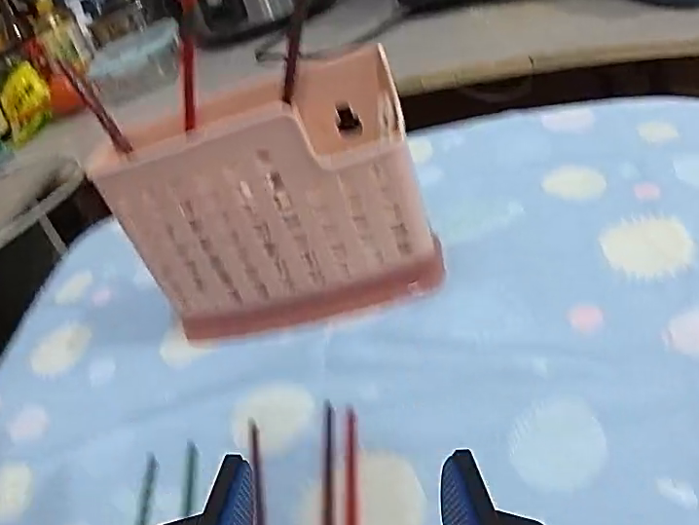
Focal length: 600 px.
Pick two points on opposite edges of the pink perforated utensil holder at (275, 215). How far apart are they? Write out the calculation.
Actual span ≈ 15.7 cm
Edges: (230, 90), (296, 324)
Span in the image = √((296 - 230)² + (324 - 90)²) = 243 px
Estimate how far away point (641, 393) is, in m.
0.276
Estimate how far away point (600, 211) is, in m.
0.386
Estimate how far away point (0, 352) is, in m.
0.706
